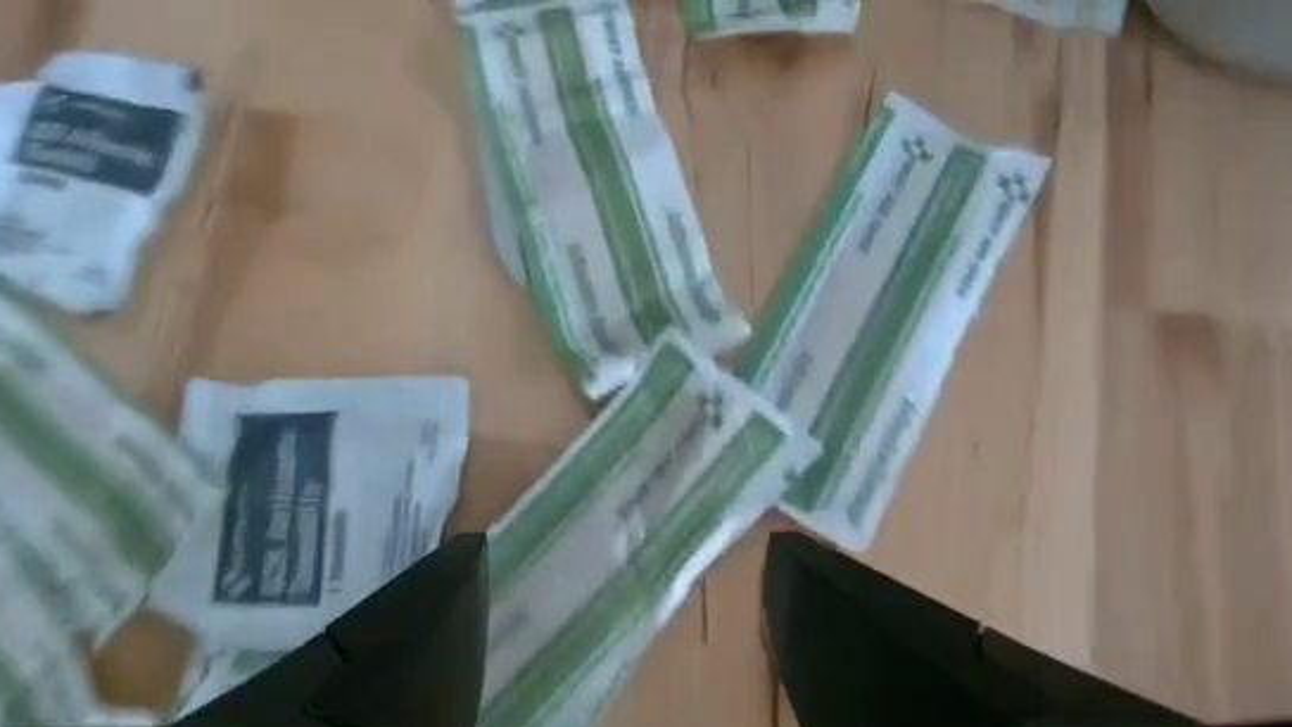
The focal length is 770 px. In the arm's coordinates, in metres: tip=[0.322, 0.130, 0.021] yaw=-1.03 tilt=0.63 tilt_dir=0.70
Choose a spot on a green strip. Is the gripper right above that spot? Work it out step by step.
Green strip: pixel (901, 300)
Where the gripper would land: (644, 573)
Offset right in the picture ≈ 0.051 m
Offset up in the picture ≈ 0.051 m
Picture right, in the arm's axes = (cos(yaw), sin(yaw)) = (cos(-1.03), sin(-1.03)) = (0.515, -0.857)
Picture up, in the arm's axes = (-sin(yaw), cos(yaw)) = (0.857, 0.515)
Move = offset right × picture right + offset up × picture up = 0.051 × (0.515, -0.857) + 0.051 × (0.857, 0.515) = (0.070, -0.017) m
Target = tip + move = (0.322, 0.130) + (0.070, -0.017) = (0.392, 0.113) m
Length of the move = √(0.070² + (-0.017)²) = 0.072 m
Lined up (within 0.02 m)? 0.072 ≥ 0.02, so no
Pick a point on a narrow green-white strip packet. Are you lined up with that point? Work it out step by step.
Narrow green-white strip packet: pixel (670, 476)
Where the gripper would land: (644, 573)
Offset right in the picture ≈ 0.006 m
Offset up in the picture ≈ 0.017 m
Picture right, in the arm's axes = (cos(yaw), sin(yaw)) = (cos(-1.03), sin(-1.03)) = (0.515, -0.857)
Picture up, in the arm's axes = (-sin(yaw), cos(yaw)) = (0.857, 0.515)
Move = offset right × picture right + offset up × picture up = 0.006 × (0.515, -0.857) + 0.017 × (0.857, 0.515) = (0.018, 0.004) m
Target = tip + move = (0.322, 0.130) + (0.018, 0.004) = (0.340, 0.134) m
Length of the move = √(0.018² + 0.004²) = 0.018 m
Lined up (within 0.02 m)? 0.018 < 0.02, so yes
